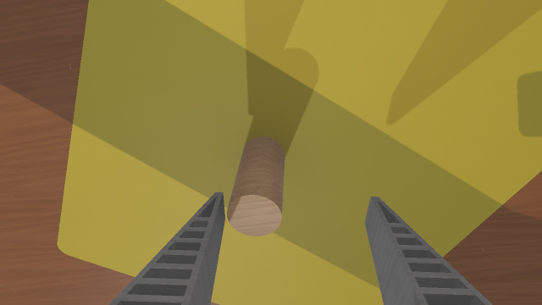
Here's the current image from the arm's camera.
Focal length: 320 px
Does the spot at pixel (x=470, y=82) appear closer to the camera than the spot at pixel (x=492, y=213) in this picture? Answer yes or no. Answer: Yes
Which is closer to where the photo was taken from, the spot at pixel (x=208, y=125) or the cylinder at (x=258, y=188)? Answer: cylinder at (x=258, y=188)
Guess how far the spot at pixel (x=171, y=69) is from the lens. (in centimetres) Leave out the unit. Answer: 17.0
From where the camera is, is the spot at pixel (x=452, y=45) the more distant one compared to the spot at pixel (x=496, y=150)? Answer yes or no. Answer: No
What is the depth value of the spot at pixel (x=458, y=121) in centimetres? Leave out the unit. Answer: 17.5
How far are the spot at pixel (x=452, y=45) and the spot at pixel (x=171, y=69) from each other in centimetres? Leave out the unit. Answer: 14.2
Distance between the spot at pixel (x=470, y=82) and the cylinder at (x=258, y=188) please
(in centimetres) Leave out the unit. Answer: 12.1
